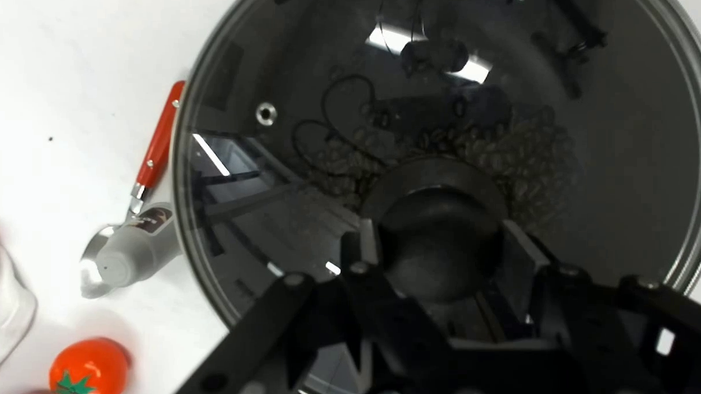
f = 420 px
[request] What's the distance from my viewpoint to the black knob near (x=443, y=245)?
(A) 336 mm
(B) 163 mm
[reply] (B) 163 mm
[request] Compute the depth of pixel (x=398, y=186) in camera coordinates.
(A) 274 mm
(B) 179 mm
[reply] (B) 179 mm
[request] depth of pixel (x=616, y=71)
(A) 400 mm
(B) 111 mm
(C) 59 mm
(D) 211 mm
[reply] (D) 211 mm
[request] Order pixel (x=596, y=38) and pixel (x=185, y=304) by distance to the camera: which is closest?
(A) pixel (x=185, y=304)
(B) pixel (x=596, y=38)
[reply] (B) pixel (x=596, y=38)
